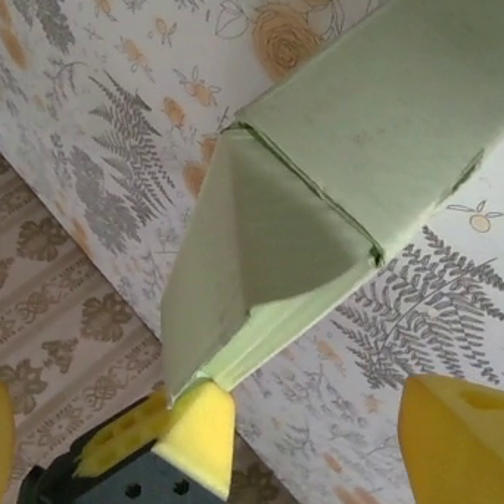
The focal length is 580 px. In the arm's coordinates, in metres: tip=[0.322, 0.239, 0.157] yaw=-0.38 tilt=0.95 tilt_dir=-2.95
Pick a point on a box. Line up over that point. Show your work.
Box: at (388, 117)
Going straight down, the gripper lands at: (418, 217)
Offset right in the picture: about -0.017 m
Offset up in the picture: about 0.010 m
Picture right, in the arm's axes = (cos(yaw), sin(yaw)) = (cos(-0.38), sin(-0.38)) = (0.929, -0.371)
Picture up, in the arm's axes = (-sin(yaw), cos(yaw)) = (0.371, 0.929)
Move = offset right * picture right + offset up * picture up = -0.017 * (0.929, -0.371) + 0.010 * (0.371, 0.929) = (-0.012, 0.016) m
New position = tip + move = (0.322, 0.239) + (-0.012, 0.016) = (0.310, 0.255) m
Distance to move = sqrt((-0.012)^2 + 0.016^2) = 0.02000 m
Lined up already (within 0.02 m)? 0.02000 >= 0.02, so no
